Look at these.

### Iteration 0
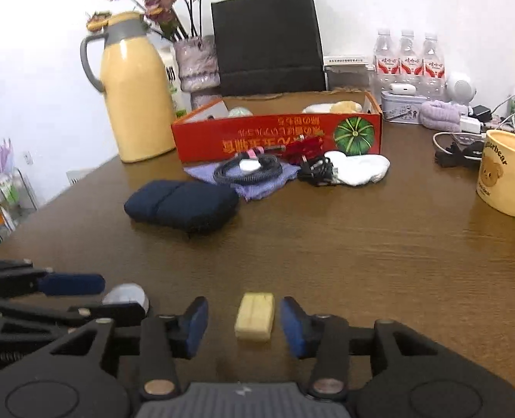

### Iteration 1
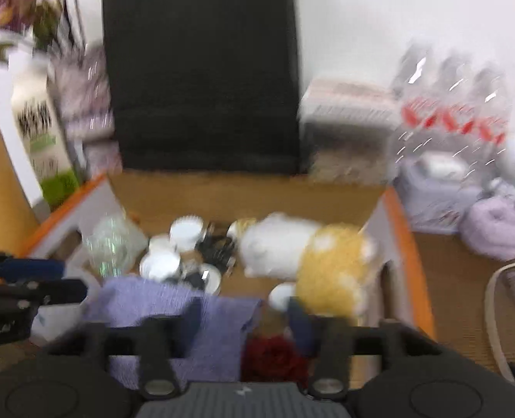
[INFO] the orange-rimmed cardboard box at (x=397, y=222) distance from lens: 22.2 cm
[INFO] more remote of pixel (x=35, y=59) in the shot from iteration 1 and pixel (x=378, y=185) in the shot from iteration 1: pixel (x=35, y=59) in the shot from iteration 1
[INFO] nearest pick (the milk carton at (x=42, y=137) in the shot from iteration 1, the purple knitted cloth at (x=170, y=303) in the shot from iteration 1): the purple knitted cloth
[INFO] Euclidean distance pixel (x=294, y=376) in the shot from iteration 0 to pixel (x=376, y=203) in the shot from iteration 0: 21.0 cm
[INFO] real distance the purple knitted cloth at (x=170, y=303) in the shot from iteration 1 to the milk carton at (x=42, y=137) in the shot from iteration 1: 36.8 cm
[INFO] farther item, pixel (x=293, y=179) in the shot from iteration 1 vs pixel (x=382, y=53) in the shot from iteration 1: pixel (x=382, y=53) in the shot from iteration 1
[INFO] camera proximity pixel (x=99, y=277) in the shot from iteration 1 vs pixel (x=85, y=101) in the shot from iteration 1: pixel (x=99, y=277) in the shot from iteration 1
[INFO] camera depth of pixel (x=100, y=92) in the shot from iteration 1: 34.8 cm
